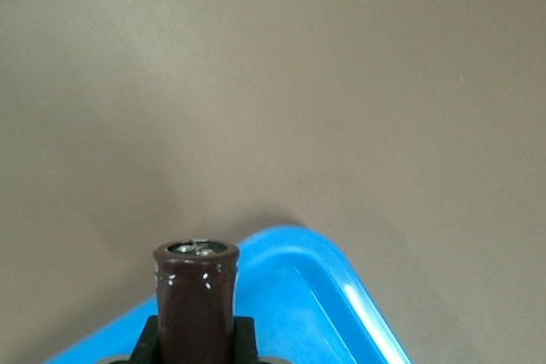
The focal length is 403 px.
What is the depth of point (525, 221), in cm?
24.3
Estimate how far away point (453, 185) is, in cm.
24.6
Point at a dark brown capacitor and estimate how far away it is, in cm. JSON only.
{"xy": [195, 332], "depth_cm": 12.8}
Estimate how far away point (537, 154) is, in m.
0.246
